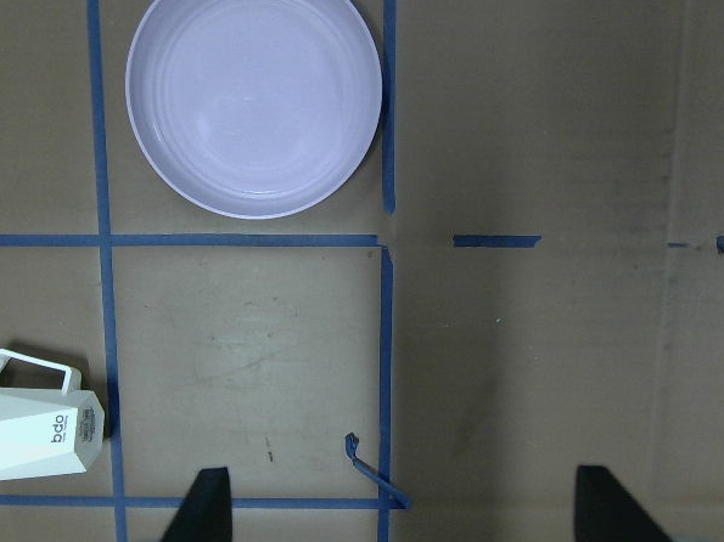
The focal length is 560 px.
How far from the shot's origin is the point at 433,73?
456mm

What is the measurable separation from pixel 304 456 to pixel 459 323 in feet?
0.597

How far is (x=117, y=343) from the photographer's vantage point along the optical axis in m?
0.491

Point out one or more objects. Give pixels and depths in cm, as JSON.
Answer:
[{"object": "cup", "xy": [31, 432], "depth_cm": 43.7}]

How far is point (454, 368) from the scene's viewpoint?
19.37 inches

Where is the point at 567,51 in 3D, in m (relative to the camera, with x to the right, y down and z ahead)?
(0.166, -0.178, 0.453)

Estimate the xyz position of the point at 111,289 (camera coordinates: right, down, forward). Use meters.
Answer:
(-0.215, 0.016, 0.484)

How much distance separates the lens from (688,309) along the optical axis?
483mm

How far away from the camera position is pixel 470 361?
0.491 m

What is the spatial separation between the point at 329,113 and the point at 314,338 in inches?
7.49

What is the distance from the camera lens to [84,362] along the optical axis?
494 millimetres

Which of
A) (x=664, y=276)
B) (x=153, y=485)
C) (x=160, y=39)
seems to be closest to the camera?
(x=160, y=39)

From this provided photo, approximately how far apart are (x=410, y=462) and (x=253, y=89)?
0.349 meters

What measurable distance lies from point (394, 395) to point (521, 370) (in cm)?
11.3

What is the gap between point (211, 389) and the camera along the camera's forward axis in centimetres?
49.7

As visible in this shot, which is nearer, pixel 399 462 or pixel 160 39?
pixel 160 39

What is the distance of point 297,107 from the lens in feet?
1.501

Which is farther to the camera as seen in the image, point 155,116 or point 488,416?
point 488,416
